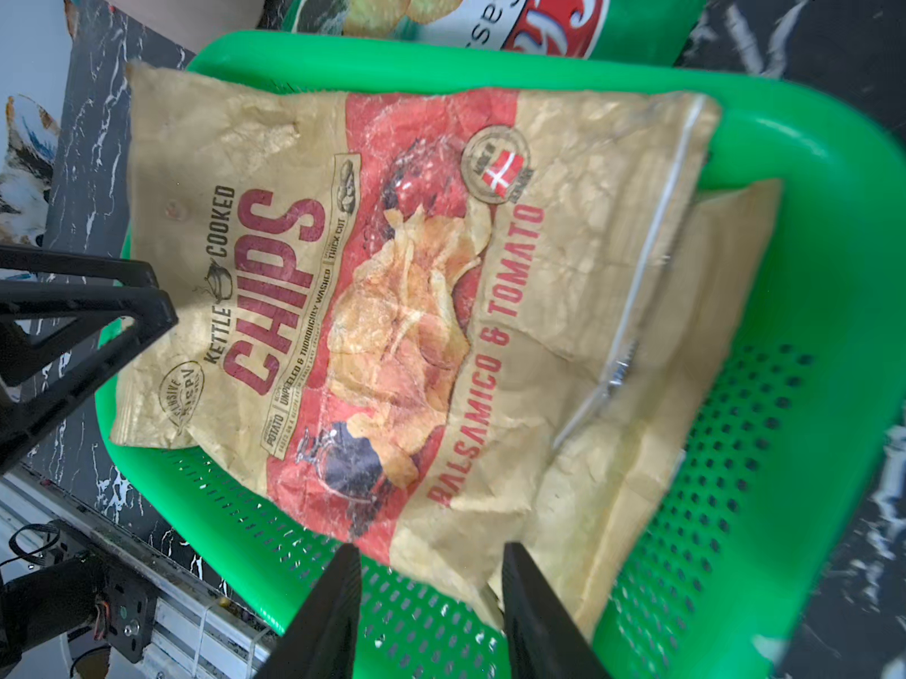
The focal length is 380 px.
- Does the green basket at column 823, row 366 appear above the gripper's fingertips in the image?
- Yep.
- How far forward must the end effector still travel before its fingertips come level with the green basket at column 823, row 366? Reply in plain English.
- Around 0.039 metres to go.
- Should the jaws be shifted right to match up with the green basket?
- yep
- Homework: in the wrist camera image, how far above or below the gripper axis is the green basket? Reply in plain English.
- It's 0.031 metres up.
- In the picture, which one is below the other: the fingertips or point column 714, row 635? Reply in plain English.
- Point column 714, row 635 appears below the fingertips in the picture.
